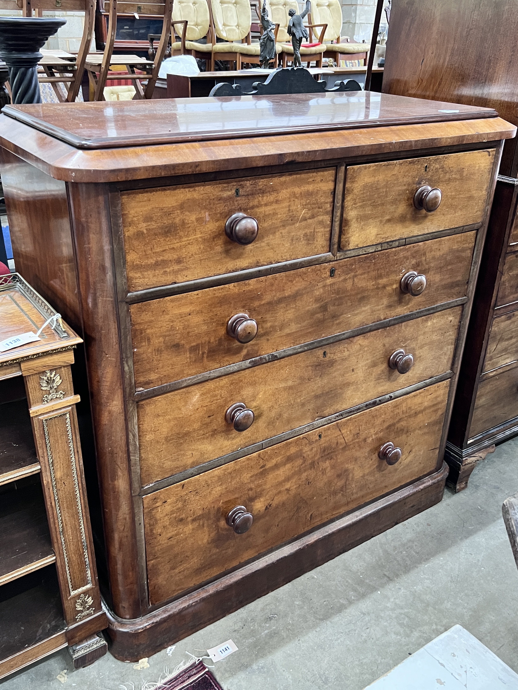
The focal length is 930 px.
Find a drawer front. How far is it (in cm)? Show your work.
Position in the image: (291, 309)
Edges: (133, 350), (470, 259)
Span in pixels = sqrt((470 - 133)**2 + (350 - 259)**2) = 349 px
True span ~ 86.0 cm
Depth = focal length * true span / span in pixels = 930 * 86.0 / 349 = 229.2 cm
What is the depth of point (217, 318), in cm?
219.1
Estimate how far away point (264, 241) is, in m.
2.181
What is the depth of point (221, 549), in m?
2.422
